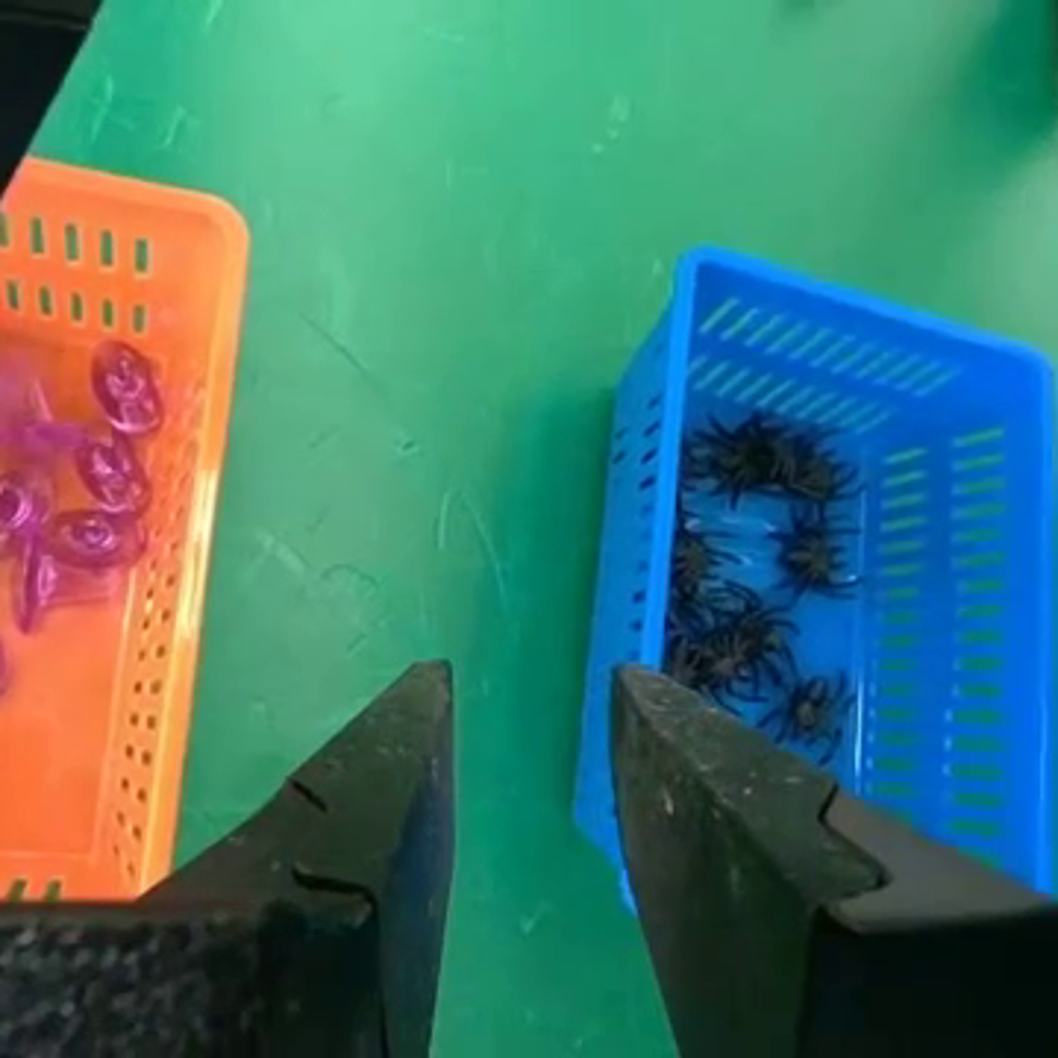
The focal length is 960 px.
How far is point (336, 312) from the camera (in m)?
0.257
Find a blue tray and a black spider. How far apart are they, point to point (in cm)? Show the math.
Blue tray: at (921, 395), depth ≈ 26.6 cm
Black spider: at (809, 559), depth ≈ 28.1 cm
Offset across the image ≈ 5.3 cm
Depth offset = 28.1 - 26.6 = 1.5 cm
Straight-line distance = √(offset across the image² + depth offset²) = √(5.3² + 1.5²) = 5.5 cm
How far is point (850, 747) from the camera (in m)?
0.276
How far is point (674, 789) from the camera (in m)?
0.083
